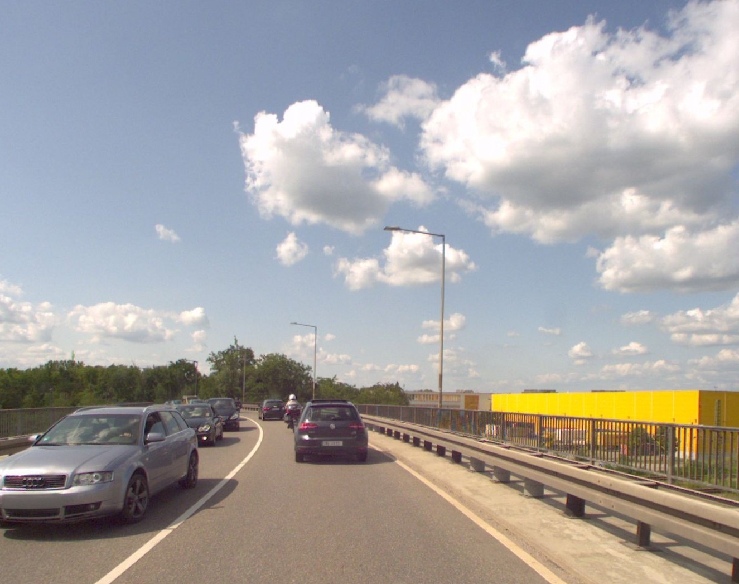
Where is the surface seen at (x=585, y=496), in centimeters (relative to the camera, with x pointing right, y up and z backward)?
(220, -204, -536)

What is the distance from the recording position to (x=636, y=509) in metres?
4.50

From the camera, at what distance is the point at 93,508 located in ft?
18.5

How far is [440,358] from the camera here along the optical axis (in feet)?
77.4

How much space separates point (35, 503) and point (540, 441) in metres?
11.5

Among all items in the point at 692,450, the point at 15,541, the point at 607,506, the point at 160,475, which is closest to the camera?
the point at 607,506

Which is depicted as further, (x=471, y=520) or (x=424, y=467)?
(x=424, y=467)

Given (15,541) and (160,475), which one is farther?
(160,475)

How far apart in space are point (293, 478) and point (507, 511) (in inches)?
184

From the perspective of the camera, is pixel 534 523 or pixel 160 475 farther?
pixel 160 475

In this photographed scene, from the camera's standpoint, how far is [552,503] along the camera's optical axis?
7.04 m

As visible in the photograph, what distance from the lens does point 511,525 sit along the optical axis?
233 inches

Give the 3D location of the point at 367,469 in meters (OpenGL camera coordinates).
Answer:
(-0.03, -3.70, -11.07)

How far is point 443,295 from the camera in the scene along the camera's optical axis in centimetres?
2415

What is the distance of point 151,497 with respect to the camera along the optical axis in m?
6.60

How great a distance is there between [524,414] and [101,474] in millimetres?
11335

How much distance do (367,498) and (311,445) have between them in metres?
3.68

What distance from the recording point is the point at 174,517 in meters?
6.58

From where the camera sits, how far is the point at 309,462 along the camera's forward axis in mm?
12419

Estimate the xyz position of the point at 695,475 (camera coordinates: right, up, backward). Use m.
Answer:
(4.92, -2.72, -8.10)

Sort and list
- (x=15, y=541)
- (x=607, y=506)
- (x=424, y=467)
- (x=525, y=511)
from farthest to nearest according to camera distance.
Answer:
(x=424, y=467)
(x=525, y=511)
(x=15, y=541)
(x=607, y=506)

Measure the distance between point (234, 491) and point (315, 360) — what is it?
44.4 metres

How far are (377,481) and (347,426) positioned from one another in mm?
2180
